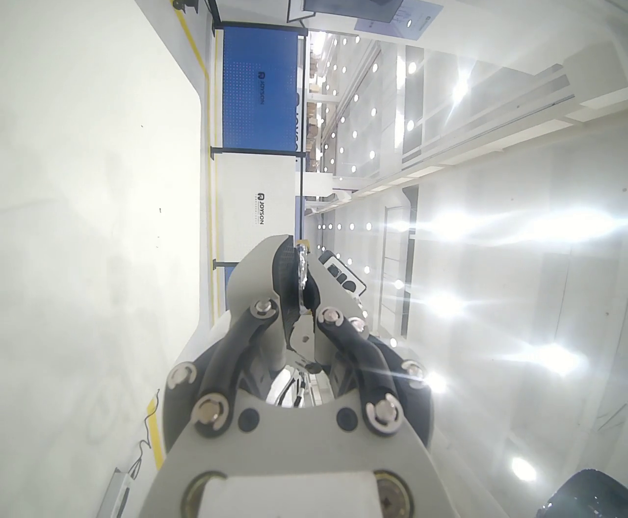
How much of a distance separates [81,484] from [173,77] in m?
0.603

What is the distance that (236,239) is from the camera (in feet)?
10.189

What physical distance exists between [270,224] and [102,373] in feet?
9.578

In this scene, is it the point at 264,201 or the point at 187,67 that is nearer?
the point at 187,67

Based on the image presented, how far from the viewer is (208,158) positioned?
2896 millimetres

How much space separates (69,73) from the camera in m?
0.189

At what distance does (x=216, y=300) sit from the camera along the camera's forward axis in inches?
127.18

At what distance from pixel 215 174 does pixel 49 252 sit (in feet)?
10.187

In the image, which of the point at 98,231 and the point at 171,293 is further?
the point at 171,293

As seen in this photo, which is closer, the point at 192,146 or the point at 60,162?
the point at 60,162

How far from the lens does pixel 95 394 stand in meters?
0.254

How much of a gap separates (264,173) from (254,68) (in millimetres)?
1254

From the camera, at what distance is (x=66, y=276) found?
0.692 feet

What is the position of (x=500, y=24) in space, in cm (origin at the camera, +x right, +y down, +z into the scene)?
(216.4, -259.2, 225.3)

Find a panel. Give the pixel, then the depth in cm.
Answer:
(255, 89), 282.3 cm

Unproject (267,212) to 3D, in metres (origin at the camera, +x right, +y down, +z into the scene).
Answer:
(-0.492, -0.603, 3.090)

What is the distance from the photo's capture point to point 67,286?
0.697 feet

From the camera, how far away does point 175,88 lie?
41.7 cm
